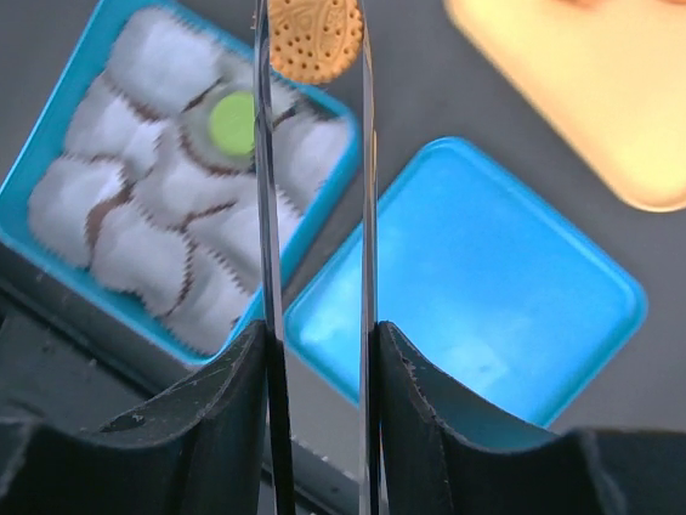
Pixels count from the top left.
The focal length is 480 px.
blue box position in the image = (46, 130)
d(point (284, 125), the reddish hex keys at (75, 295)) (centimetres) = Not in view.
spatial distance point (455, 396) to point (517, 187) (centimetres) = 26.4
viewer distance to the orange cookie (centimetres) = 14.7
